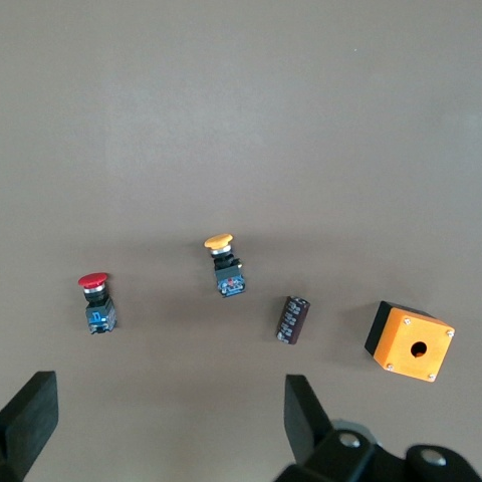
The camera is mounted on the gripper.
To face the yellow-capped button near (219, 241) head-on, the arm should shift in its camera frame up.
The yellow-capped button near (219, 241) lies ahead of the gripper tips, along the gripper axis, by 0.353 m.
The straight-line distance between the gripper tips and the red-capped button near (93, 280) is 0.383 m.
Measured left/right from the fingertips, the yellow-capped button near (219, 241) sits 0.039 m right.
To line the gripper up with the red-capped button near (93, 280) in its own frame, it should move 0.129 m left and 0.033 m down.
